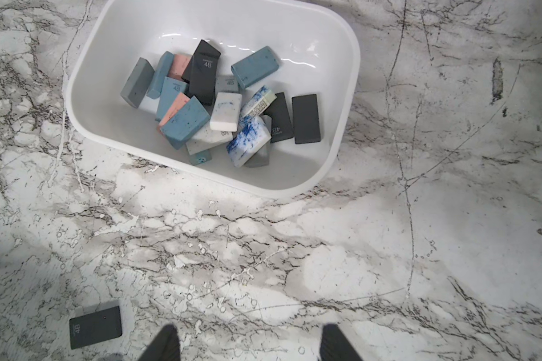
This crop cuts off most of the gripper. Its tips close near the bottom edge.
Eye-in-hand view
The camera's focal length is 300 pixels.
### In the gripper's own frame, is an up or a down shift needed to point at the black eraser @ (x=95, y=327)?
Down

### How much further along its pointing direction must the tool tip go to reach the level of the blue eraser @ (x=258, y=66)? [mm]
264 millimetres

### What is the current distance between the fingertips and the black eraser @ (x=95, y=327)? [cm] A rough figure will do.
25 centimetres

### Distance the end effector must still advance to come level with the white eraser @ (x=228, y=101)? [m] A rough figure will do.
0.23 metres

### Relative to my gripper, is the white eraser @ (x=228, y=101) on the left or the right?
Left

